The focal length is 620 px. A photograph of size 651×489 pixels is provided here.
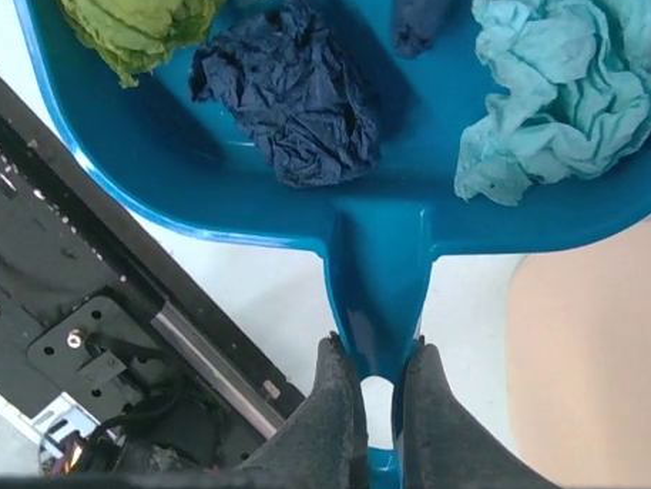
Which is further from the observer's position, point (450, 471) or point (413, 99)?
point (413, 99)

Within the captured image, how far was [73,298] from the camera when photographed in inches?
15.86

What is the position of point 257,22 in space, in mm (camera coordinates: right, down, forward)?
(-12, -40, 115)

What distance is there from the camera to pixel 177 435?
1.214 ft

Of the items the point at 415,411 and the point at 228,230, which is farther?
the point at 228,230

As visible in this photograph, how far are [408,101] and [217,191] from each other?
4.3cm

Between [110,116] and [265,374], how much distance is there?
0.337 m

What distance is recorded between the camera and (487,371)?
0.431 metres

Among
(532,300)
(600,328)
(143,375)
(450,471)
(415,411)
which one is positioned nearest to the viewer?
(450,471)

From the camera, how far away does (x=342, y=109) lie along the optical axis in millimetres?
118

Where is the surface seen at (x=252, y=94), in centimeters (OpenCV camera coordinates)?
(-1.3, -2.8, 11.7)

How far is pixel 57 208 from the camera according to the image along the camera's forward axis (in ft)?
1.265

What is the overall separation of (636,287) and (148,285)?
297mm

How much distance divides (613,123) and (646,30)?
16 millimetres

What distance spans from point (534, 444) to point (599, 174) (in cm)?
28.1

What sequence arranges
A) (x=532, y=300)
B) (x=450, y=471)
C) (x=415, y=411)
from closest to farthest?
(x=450, y=471), (x=415, y=411), (x=532, y=300)

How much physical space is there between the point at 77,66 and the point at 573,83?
8.8 cm

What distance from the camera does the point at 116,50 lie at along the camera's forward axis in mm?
110

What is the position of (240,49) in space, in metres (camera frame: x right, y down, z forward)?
(-0.015, -0.035, 0.116)

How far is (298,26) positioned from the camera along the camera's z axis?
0.375ft

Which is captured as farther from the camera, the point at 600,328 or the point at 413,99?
the point at 600,328

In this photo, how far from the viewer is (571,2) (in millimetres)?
103

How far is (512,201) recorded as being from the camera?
0.395 feet
